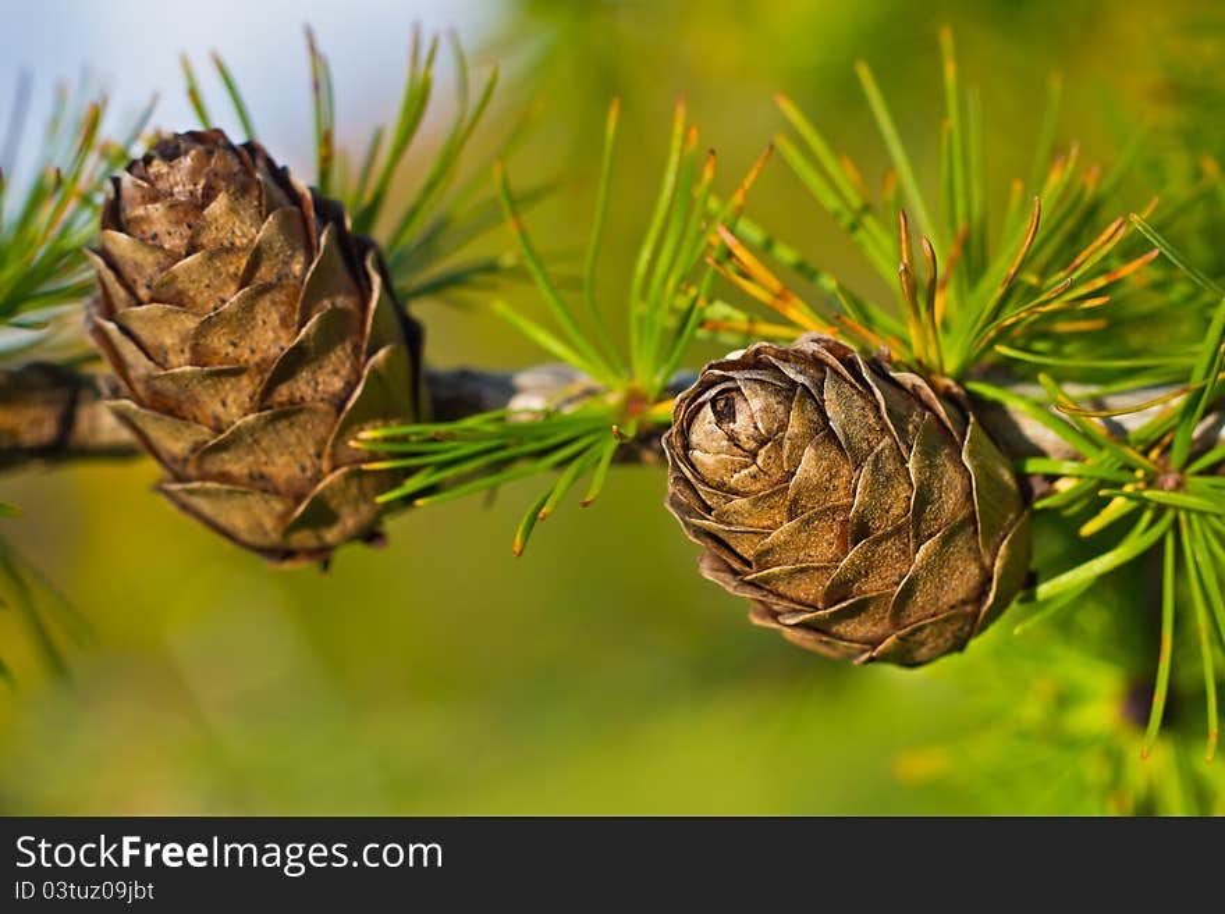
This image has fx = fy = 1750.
The actual distance between the brown pine cone at column 252, row 344 and the point at column 890, row 473 is close to 4.3 centimetres.
Between the point at column 764, row 469 and the point at column 187, row 155, the distance is 4.5 centimetres.
The range from the camera to the brown pine cone at column 252, row 344 is 11.8 centimetres.
The point at column 890, row 473 is at a depth of 10.8 centimetres.
